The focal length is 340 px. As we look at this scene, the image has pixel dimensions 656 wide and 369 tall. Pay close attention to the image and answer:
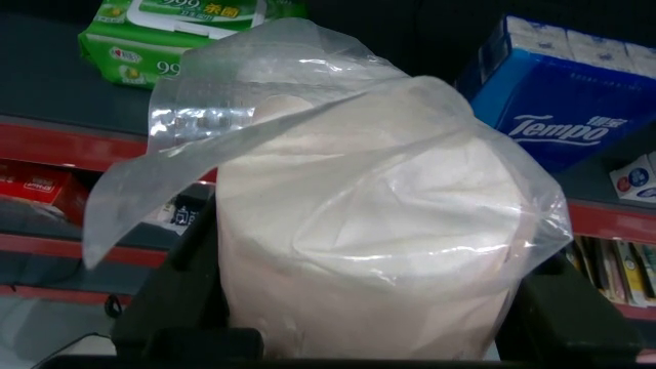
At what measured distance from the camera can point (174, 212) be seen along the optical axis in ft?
2.227

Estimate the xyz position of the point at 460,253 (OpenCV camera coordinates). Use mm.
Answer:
(29, 15, 72)

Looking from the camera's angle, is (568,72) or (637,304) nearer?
(568,72)

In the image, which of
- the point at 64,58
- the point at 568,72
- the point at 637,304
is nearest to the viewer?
the point at 568,72

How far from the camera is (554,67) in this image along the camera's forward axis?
26.2cm

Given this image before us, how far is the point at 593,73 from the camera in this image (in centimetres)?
26.8

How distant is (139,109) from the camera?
1.142ft

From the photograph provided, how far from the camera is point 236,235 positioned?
0.076 meters

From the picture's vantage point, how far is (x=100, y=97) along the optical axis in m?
0.347

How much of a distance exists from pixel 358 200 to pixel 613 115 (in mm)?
349

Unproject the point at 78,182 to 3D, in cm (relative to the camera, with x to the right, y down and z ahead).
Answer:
(-46.7, 0.2, 64.1)

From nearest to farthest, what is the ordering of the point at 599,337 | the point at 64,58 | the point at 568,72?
the point at 599,337, the point at 568,72, the point at 64,58

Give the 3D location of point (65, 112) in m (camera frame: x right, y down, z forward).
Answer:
(-0.256, -0.069, 0.334)

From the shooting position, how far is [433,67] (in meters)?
0.474

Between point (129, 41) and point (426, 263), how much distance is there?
0.343 m

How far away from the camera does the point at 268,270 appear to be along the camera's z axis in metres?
0.074

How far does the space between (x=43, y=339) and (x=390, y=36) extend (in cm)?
126.8

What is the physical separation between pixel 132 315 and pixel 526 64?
299mm

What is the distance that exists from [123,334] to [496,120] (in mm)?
337

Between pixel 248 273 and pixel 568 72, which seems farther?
pixel 568 72

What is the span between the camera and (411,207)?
0.077m

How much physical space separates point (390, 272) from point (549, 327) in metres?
0.036
